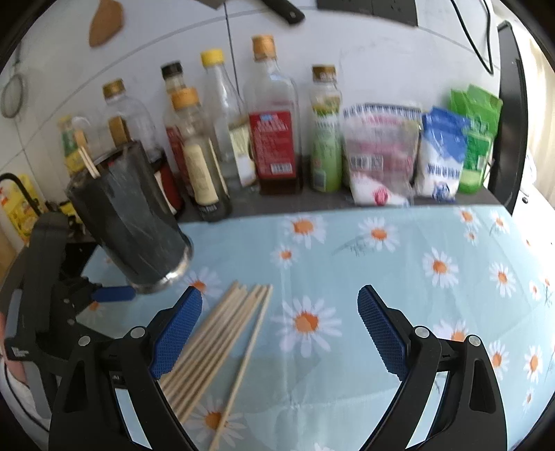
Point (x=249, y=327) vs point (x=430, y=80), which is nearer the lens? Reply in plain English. Should be point (x=249, y=327).
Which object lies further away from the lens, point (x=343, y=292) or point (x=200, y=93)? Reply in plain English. Point (x=200, y=93) is further.
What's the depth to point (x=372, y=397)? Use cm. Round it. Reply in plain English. I'd estimate 13 cm.
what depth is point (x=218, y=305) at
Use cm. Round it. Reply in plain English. 22 cm.
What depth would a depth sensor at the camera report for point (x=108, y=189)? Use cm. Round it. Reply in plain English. About 15 cm from the camera.
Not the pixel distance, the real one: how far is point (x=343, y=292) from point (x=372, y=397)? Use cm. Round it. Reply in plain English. Straight line: 12 cm.
